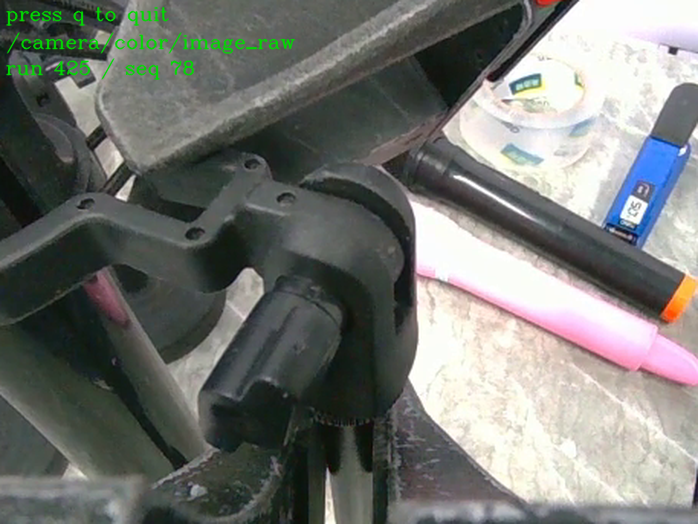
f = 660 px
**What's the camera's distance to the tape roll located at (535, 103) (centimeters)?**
52.2 centimeters

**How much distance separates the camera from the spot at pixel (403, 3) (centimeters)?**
9.3 centimeters

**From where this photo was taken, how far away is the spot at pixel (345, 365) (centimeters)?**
9.6 centimeters

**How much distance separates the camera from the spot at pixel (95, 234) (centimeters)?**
12.8 centimeters

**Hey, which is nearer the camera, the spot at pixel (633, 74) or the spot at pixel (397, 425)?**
the spot at pixel (397, 425)

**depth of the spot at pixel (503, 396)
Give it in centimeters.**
40.0 centimeters

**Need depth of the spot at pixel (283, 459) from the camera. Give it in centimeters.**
8.5 centimeters

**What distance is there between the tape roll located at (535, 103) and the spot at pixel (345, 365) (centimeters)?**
47.3 centimeters

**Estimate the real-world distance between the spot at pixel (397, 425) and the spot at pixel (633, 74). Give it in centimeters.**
59.2 centimeters

